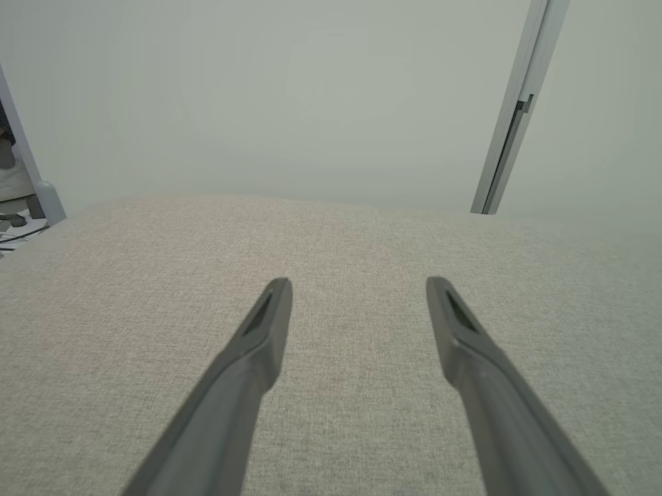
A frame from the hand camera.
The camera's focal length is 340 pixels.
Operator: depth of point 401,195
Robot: 30.3 inches
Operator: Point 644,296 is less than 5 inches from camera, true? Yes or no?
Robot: no
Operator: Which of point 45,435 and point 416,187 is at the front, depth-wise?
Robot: point 45,435
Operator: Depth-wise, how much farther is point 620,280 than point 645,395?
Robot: 4.5 inches
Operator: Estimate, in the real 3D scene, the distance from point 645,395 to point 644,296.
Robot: 5.4 inches
